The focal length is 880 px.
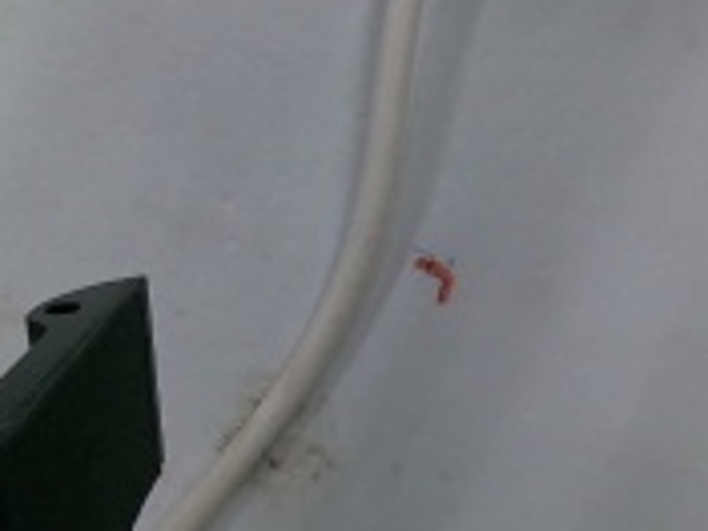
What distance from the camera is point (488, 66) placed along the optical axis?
0.625 ft

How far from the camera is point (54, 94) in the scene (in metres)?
0.196

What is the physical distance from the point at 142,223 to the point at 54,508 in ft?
0.402

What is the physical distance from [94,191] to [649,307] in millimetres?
125

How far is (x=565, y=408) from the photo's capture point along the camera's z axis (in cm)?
19.3

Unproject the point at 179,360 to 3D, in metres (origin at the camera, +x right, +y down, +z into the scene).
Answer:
(-0.039, 0.021, 0.197)

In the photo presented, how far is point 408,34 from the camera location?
0.182 metres

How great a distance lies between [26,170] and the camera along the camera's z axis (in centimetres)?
19.7

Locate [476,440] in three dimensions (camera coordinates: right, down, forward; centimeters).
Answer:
(2.8, 4.0, 19.4)

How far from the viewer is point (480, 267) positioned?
19.3 cm

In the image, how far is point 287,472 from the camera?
197mm

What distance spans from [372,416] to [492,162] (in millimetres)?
62

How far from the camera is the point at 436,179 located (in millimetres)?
192

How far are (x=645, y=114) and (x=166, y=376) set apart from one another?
12.0cm

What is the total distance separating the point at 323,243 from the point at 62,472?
117mm

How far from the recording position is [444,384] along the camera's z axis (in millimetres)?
194

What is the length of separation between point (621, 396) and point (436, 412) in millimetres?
42

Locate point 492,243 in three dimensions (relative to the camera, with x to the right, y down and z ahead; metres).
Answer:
(0.031, -0.005, 0.192)
